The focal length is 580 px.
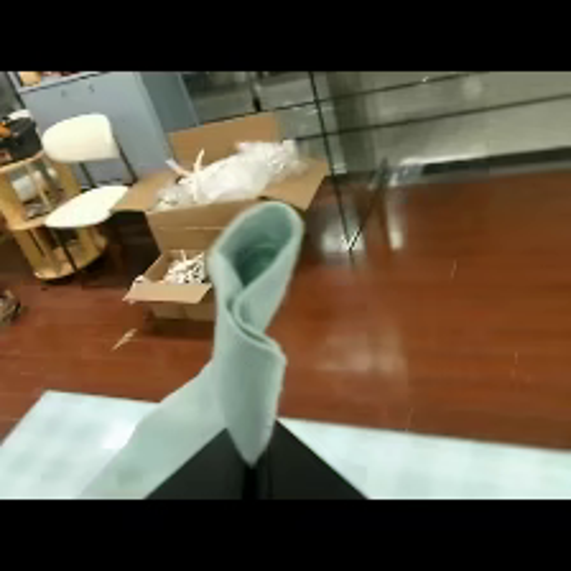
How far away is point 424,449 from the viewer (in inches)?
29.42

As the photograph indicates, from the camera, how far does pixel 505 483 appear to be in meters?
0.682

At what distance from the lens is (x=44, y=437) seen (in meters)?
0.988

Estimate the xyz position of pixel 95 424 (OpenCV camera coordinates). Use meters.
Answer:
(-0.253, 0.177, 0.975)

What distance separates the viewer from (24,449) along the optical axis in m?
0.977

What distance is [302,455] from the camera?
0.517 feet

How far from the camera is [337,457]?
775 mm

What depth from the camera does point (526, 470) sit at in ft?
2.257

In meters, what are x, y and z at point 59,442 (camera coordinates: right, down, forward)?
(-0.309, 0.205, 0.965)

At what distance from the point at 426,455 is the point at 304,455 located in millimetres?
635

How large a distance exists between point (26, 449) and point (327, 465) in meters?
0.926

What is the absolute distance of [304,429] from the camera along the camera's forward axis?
2.732ft

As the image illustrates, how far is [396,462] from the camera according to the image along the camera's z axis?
743 millimetres

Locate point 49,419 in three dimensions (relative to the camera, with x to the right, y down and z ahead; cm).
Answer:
(-34.5, 17.7, 102.1)
